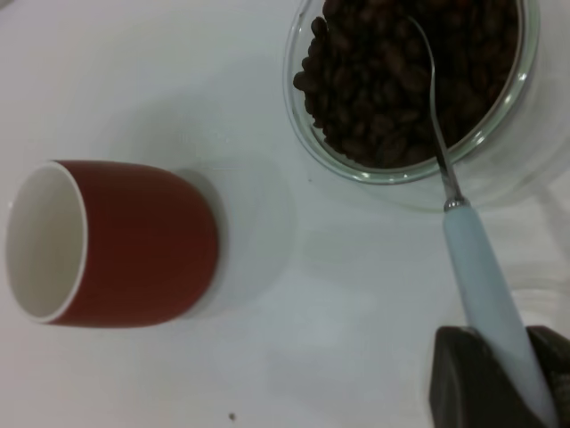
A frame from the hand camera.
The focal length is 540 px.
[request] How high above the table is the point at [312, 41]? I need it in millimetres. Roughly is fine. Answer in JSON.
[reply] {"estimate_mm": 76}
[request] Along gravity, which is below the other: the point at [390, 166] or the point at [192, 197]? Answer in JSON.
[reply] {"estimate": "point at [192, 197]"}
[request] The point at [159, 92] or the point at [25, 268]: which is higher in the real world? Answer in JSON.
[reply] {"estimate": "point at [25, 268]"}
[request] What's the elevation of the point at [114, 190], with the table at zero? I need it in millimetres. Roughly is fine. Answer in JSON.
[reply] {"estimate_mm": 71}
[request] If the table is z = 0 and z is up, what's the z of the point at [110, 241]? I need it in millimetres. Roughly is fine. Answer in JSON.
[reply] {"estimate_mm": 78}
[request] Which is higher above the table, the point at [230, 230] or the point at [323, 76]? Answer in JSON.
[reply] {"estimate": "point at [323, 76]"}
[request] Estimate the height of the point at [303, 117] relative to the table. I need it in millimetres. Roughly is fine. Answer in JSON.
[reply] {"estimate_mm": 75}
